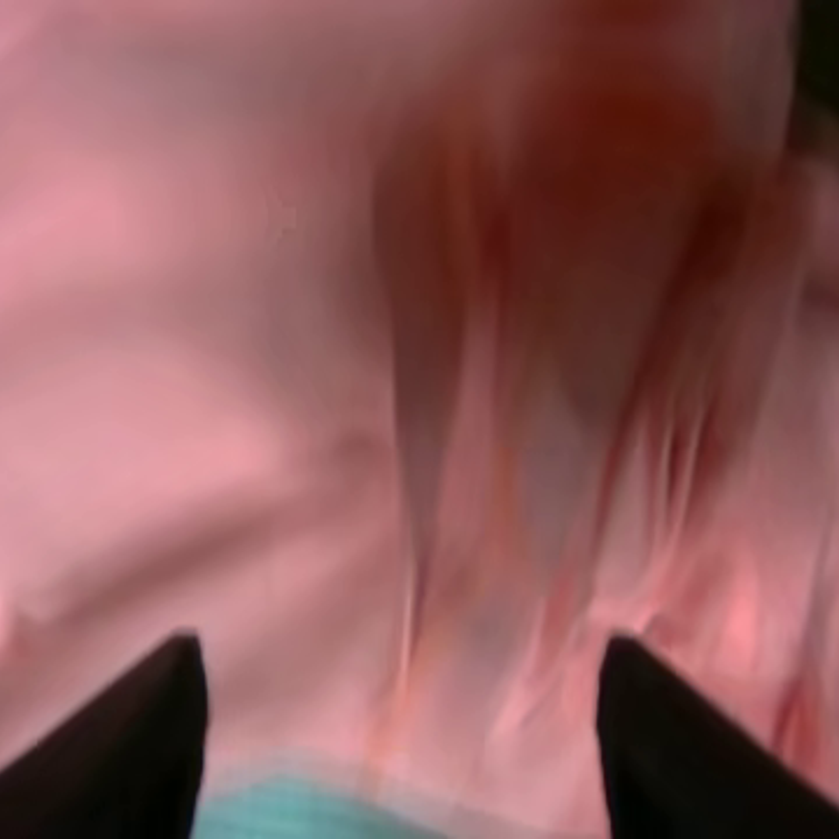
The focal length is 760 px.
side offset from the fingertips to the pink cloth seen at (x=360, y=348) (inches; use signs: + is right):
-0.4
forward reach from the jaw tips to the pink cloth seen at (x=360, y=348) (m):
0.101
